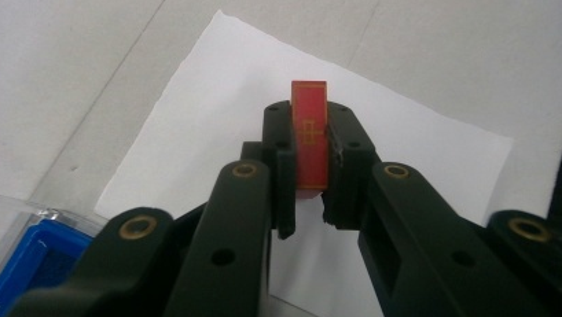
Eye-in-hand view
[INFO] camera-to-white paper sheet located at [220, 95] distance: 5 in
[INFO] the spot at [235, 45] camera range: 5 in
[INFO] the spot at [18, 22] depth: 5 in
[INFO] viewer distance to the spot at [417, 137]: 5 in
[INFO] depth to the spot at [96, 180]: 5 in
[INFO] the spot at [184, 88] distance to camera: 5 in
